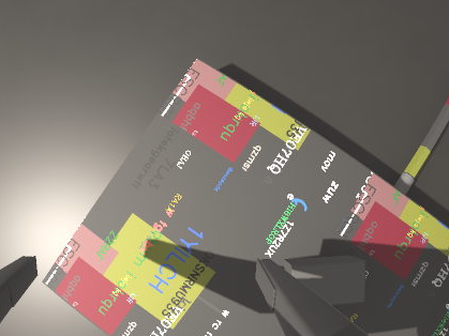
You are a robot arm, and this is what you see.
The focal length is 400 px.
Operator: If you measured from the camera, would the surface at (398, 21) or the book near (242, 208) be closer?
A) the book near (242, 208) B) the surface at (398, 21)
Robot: A
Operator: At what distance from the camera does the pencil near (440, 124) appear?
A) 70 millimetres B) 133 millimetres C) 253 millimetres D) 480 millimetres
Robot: C
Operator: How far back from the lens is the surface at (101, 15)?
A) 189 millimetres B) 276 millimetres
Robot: B
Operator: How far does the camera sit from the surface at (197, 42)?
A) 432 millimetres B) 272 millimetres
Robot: B
